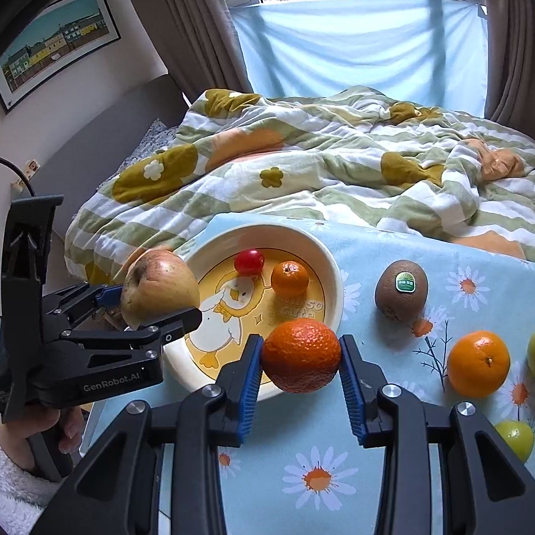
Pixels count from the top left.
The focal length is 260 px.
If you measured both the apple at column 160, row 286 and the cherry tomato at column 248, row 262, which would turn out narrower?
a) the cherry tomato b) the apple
a) the cherry tomato
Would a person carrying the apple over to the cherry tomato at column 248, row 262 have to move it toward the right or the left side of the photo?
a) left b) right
b) right
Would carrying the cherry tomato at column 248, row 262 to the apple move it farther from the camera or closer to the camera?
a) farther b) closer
b) closer
